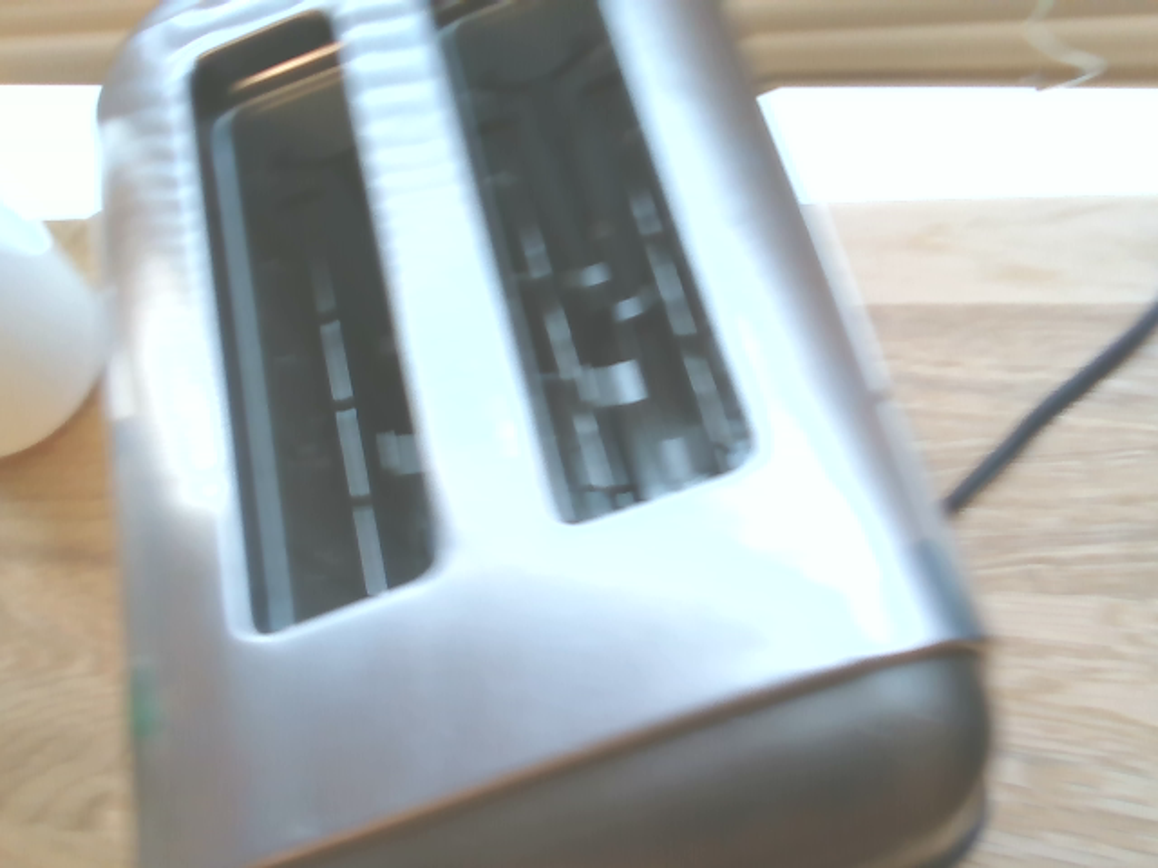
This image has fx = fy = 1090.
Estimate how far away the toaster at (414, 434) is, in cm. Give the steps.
Actual size ≈ 14.9 cm
Edges: (114, 434), (896, 434)
Apparent size = 896 - 114 = 782 px
Depth = focal length × actual size / apparent size = 1090 × 14.9 / 782 = 20.8 cm
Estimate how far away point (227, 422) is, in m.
0.217
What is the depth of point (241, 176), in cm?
26.9
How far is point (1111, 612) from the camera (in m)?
0.339
